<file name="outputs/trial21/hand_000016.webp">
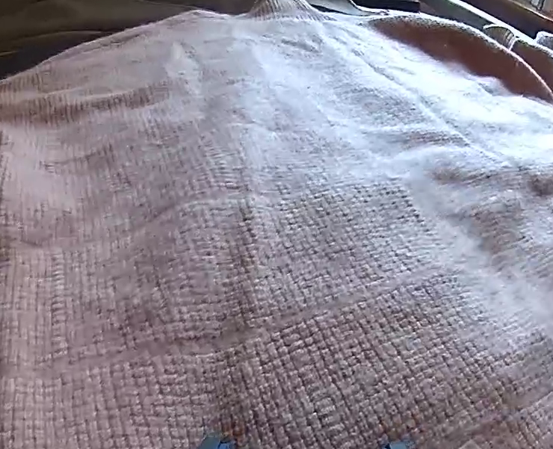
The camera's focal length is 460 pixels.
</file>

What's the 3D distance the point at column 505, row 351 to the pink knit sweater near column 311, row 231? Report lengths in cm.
8.4

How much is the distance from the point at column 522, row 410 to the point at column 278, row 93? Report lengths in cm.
23.0

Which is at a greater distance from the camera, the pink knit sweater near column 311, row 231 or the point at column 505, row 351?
pink knit sweater near column 311, row 231

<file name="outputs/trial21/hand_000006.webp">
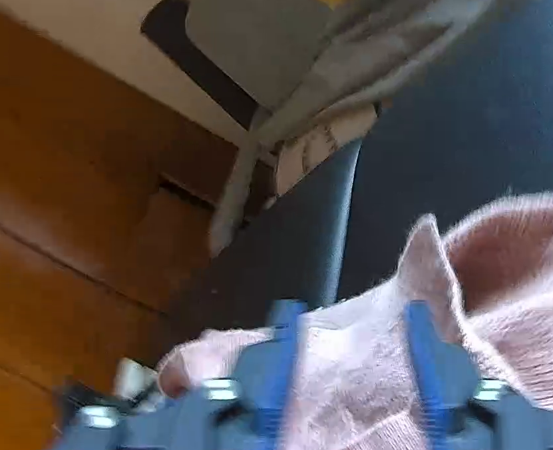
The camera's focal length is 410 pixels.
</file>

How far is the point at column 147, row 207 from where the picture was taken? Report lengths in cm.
137.8

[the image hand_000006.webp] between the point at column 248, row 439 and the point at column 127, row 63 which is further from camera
point at column 127, row 63

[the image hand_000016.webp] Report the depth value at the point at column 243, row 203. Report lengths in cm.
18.6

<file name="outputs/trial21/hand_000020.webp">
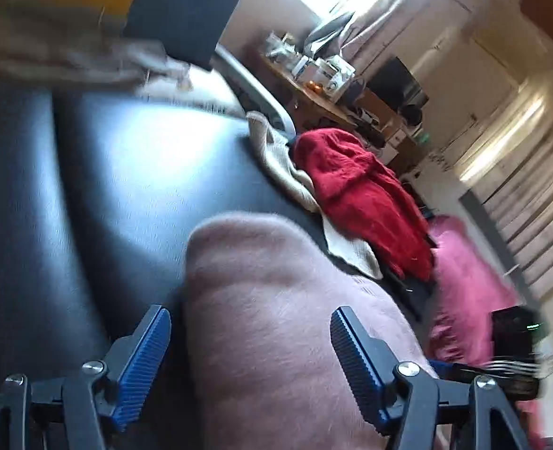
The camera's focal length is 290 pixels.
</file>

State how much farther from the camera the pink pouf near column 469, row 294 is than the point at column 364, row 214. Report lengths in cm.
48.9

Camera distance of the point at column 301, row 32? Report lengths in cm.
138.0

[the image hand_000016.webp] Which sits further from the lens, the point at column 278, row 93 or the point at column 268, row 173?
point at column 278, row 93

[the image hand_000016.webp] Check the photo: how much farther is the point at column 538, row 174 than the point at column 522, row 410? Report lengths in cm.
12.3

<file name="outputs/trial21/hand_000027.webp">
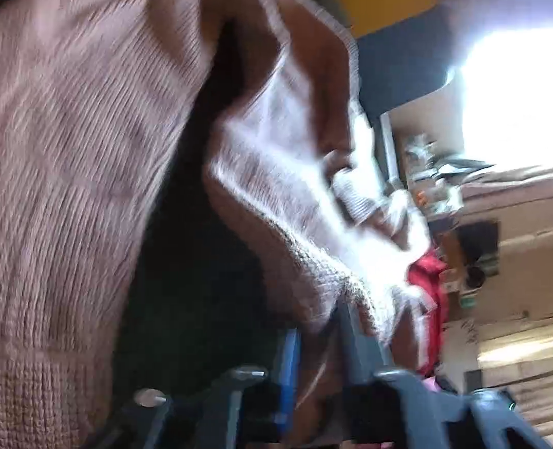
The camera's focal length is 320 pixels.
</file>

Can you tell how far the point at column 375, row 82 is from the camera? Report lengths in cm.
103.7

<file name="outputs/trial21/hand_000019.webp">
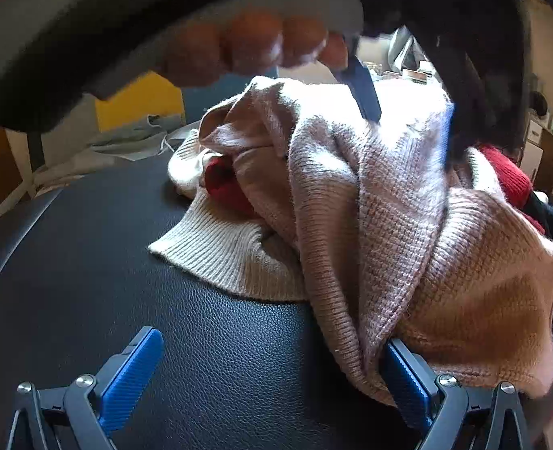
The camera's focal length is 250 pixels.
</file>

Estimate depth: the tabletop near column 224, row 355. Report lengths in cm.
11.2

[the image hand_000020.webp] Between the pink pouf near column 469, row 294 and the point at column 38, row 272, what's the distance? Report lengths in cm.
134.3

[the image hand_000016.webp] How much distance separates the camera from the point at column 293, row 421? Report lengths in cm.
11.7

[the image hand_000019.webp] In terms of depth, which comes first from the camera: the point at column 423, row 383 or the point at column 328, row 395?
point at column 423, row 383

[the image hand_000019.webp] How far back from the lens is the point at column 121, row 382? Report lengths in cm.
5.7

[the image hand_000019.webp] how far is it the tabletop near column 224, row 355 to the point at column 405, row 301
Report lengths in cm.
9.0

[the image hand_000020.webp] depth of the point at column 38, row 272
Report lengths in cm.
15.6

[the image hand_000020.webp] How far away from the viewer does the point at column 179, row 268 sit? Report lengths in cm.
24.9

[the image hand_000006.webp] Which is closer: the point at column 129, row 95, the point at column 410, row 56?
point at column 410, row 56

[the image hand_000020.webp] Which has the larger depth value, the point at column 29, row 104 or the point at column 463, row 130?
point at column 463, row 130

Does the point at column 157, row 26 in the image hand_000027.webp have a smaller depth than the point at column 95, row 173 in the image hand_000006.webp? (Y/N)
Y.

